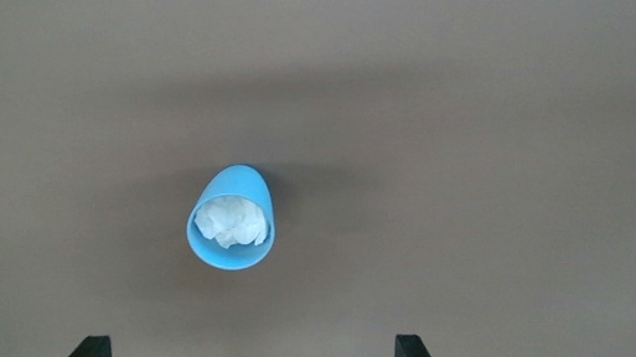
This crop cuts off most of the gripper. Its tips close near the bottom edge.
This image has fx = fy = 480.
<question>How far apart are the jaw tips and the blue cup, in cm?</question>
<answer>30.2</answer>
